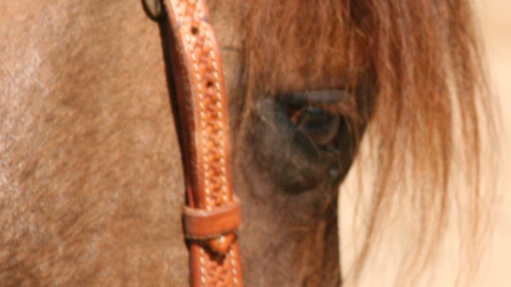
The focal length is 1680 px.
How much does the leather keeper loop at (211, 221) measure along its longest side?
2.2 centimeters
From the camera, how far is the leather keeper loop at (211, 221)?
Options: 62.6 centimeters | 37.8 centimeters
62.6 centimeters
